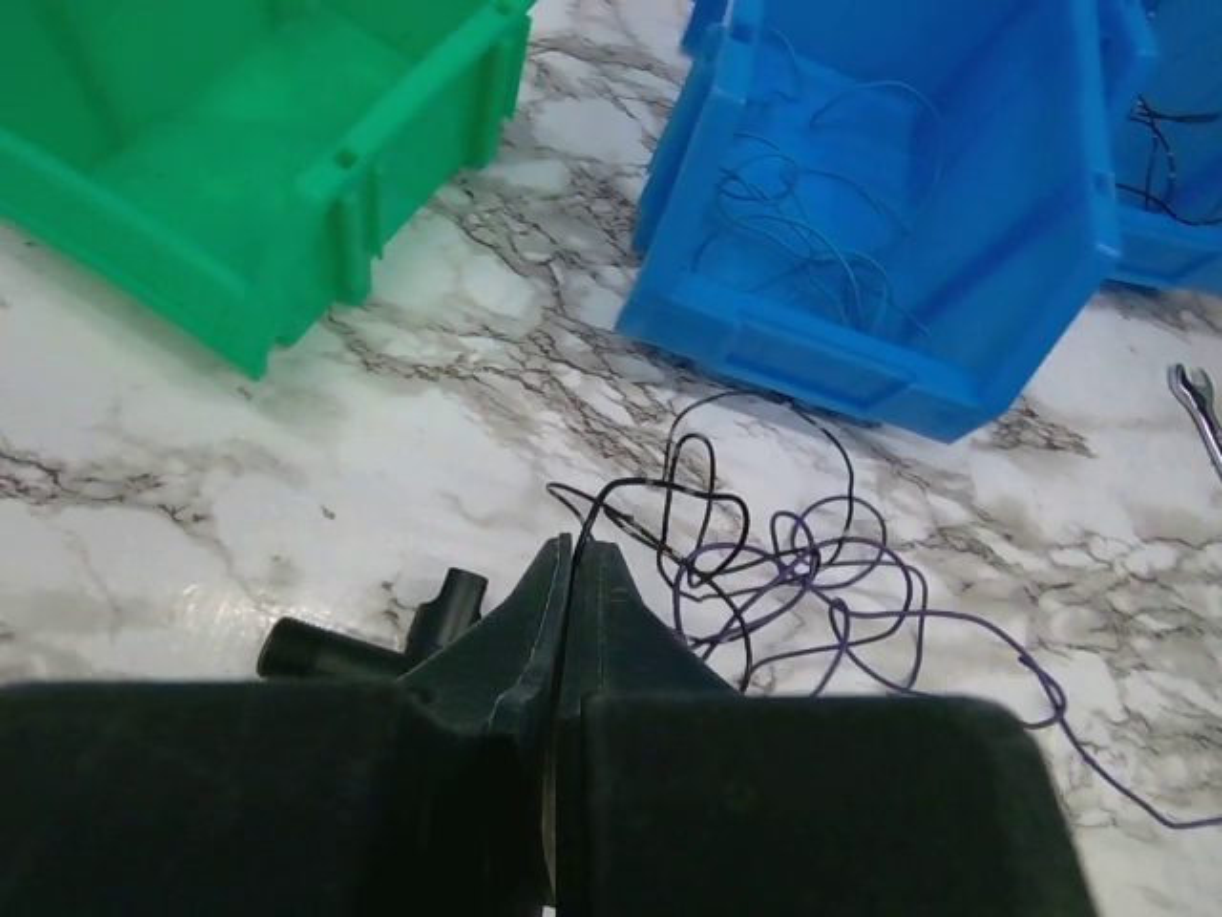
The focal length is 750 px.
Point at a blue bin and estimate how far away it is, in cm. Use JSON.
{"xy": [875, 234], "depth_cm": 37.3}
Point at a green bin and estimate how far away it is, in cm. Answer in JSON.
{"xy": [222, 153], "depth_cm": 29.4}
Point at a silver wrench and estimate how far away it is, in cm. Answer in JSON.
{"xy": [1190, 383], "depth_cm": 40.2}
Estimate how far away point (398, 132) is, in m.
0.231
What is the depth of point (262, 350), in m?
0.239
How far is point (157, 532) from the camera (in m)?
0.243
